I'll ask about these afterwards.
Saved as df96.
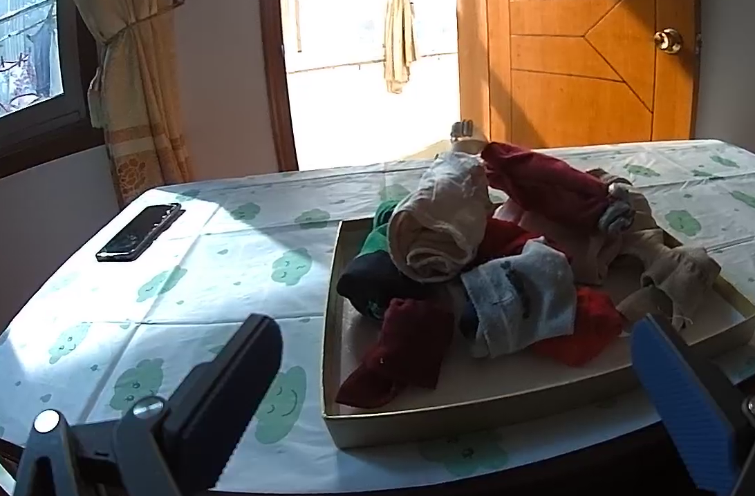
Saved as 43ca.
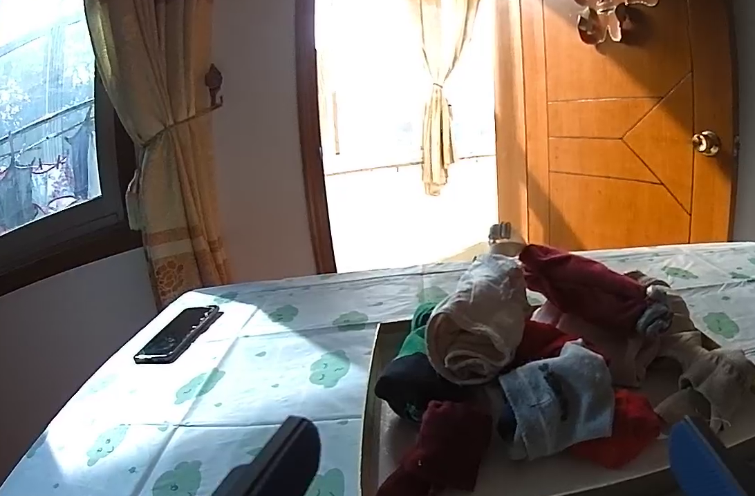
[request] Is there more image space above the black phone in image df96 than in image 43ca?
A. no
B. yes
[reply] A
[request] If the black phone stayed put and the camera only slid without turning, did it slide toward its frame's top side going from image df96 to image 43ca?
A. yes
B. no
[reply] A
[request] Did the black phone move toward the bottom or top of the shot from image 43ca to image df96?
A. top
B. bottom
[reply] A
